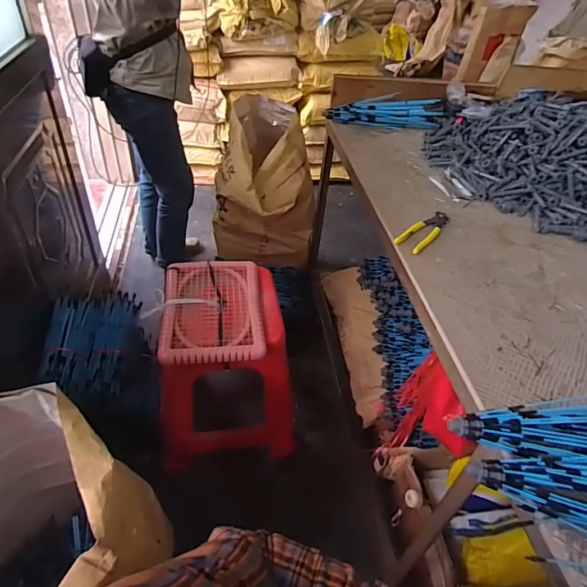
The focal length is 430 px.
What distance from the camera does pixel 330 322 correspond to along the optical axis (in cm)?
153.9

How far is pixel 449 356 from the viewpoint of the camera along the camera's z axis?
0.644 metres

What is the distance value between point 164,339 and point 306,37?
170.7 cm

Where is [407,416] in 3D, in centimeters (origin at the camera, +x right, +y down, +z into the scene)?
(29.5, 31.8, 113.1)

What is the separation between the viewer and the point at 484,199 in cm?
97.3

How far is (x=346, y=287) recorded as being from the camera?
1588 millimetres

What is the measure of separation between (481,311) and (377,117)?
0.761 meters

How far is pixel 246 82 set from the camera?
2099 mm

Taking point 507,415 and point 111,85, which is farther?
point 111,85

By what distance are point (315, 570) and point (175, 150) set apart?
55.11 inches

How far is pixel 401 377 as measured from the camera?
47.68 inches

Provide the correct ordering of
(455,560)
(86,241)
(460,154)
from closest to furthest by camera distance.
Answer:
1. (455,560)
2. (460,154)
3. (86,241)

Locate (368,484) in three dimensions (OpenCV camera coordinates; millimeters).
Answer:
(199, 505, 1159)

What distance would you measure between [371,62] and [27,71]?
5.087 feet

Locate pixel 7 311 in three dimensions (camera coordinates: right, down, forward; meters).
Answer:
(-0.648, 0.041, 0.969)

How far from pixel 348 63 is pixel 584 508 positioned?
2122 millimetres

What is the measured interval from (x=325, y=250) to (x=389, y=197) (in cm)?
115.5

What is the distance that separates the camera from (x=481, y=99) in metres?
1.240

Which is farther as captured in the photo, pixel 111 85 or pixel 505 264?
pixel 111 85

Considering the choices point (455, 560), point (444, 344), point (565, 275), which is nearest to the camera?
point (444, 344)

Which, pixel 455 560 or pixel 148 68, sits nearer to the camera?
pixel 455 560

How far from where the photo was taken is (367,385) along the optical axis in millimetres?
1305

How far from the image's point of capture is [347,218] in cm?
214.3
